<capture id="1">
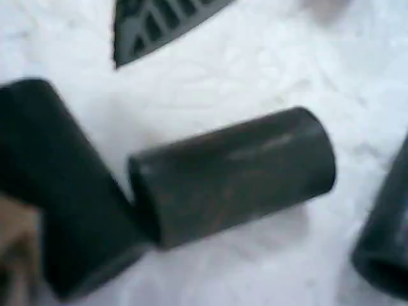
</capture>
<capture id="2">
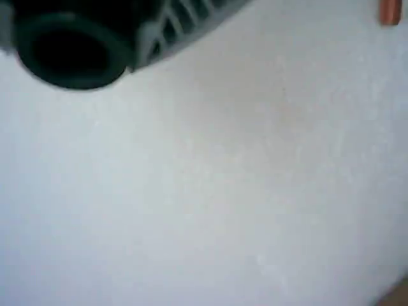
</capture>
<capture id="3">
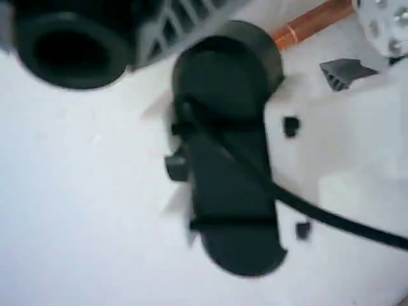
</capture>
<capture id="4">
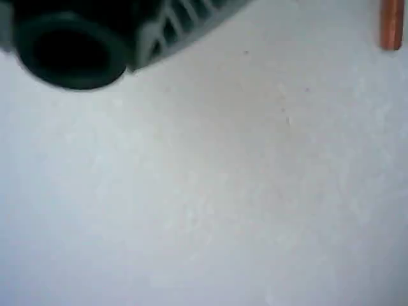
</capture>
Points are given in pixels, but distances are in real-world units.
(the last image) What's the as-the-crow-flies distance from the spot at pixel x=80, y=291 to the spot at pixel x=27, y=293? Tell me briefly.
Roughly 5.1 centimeters.
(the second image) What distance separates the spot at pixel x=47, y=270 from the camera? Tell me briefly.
Close to 25.8 centimeters.
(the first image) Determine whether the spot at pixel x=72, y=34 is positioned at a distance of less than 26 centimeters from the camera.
Yes.
